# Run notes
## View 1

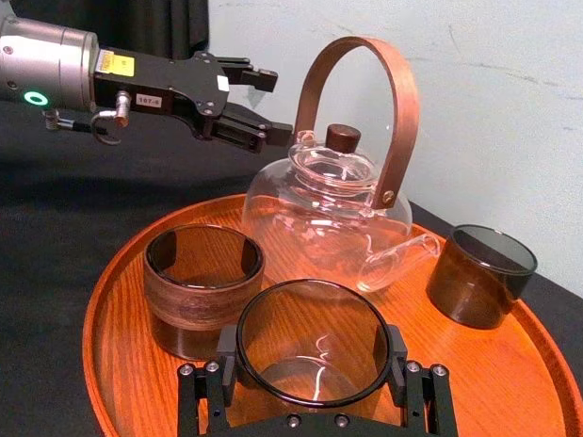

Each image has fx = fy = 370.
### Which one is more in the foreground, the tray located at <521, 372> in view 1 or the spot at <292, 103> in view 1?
The tray located at <521, 372> in view 1 is nearer the lens.

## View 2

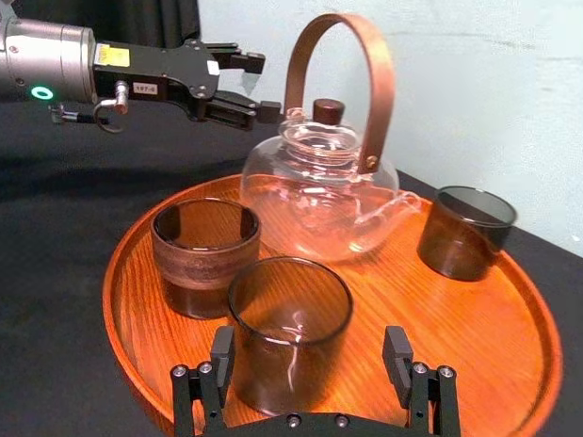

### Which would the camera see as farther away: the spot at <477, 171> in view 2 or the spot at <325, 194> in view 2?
Probably the spot at <477, 171> in view 2.

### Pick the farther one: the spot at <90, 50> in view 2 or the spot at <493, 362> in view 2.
It would be the spot at <90, 50> in view 2.

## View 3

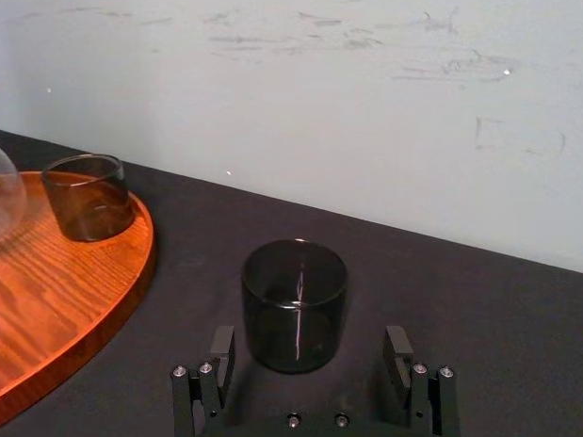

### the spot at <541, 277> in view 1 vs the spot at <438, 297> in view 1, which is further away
the spot at <541, 277> in view 1

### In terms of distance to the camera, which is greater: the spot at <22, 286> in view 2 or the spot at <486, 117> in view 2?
That would be the spot at <486, 117> in view 2.

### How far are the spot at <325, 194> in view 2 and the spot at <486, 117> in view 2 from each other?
The distance is about 27.2 cm.

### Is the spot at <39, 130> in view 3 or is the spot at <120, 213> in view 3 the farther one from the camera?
The spot at <39, 130> in view 3, it's more distant.

